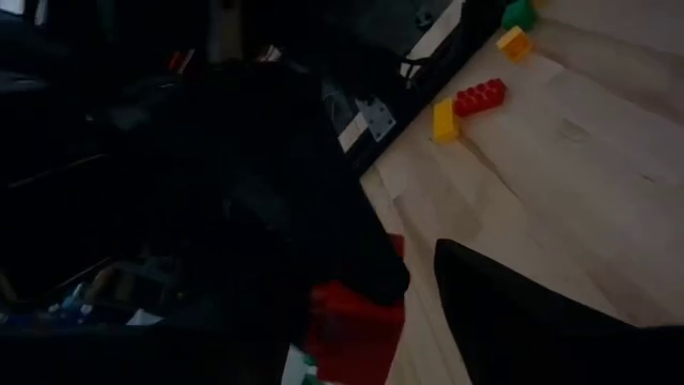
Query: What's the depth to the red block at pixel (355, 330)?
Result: Roughly 8.8 cm.
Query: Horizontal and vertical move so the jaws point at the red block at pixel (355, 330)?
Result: About 0.7 cm left and 0.7 cm down.
